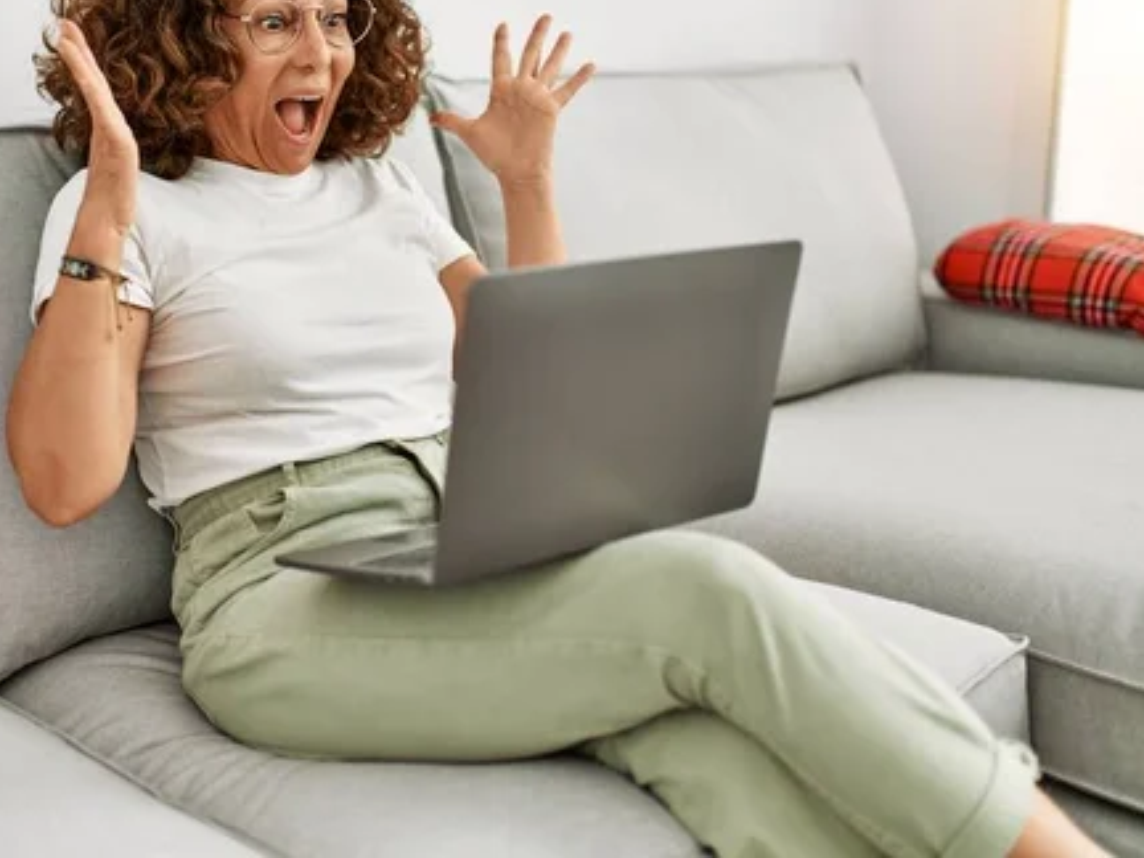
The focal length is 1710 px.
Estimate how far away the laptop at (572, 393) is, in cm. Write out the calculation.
Opposite edges: (281, 558), (755, 498)
Real size ≈ 35.5 cm
Size in pixels = √((755 − 281)² + (558 − 498)²) = 478 px
Depth = focal length × real size ÷ size in pixels = 1710 × 35.5 ÷ 478 = 127.0 cm
